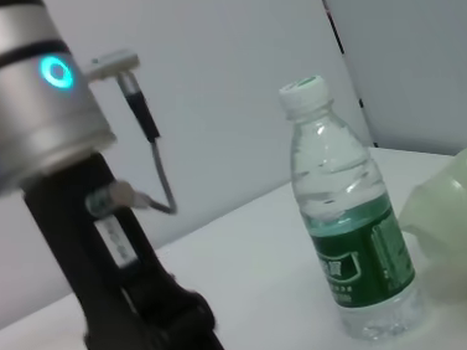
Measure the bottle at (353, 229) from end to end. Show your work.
Real span: about 17.7 cm
Endpoints: (300, 82), (392, 335)
Span in the image = sqrt((392 - 300)^2 + (335 - 82)^2) = 269 px
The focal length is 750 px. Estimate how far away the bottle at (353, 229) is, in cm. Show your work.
Depth = focal length * real span / span in the image = 750 * 17.7 / 269 = 49.3 cm
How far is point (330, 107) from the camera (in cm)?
48.8
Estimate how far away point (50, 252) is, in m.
0.836
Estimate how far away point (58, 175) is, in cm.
33.5
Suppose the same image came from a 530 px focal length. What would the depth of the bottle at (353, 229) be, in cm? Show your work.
Depth = focal length * real span / span in the image = 530 * 17.7 / 269 = 34.9 cm
